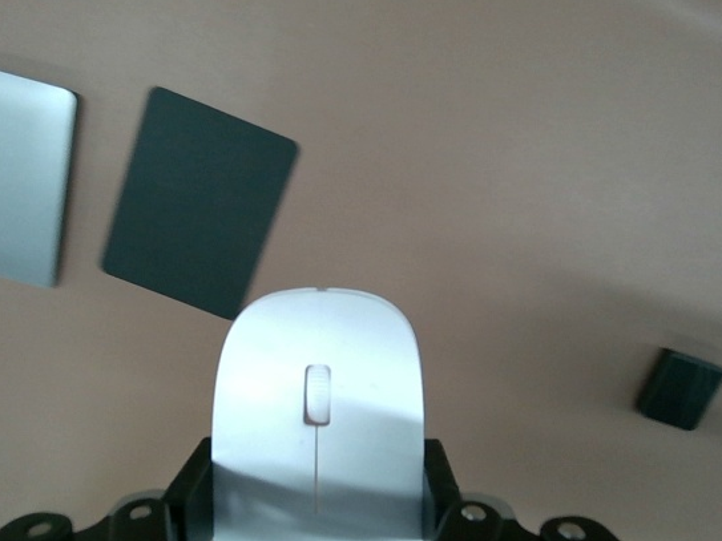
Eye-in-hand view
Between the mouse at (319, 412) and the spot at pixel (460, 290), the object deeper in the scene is the spot at pixel (460, 290).
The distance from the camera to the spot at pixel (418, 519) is 13.4 centimeters.
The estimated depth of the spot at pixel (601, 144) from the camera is 54.2 centimeters.
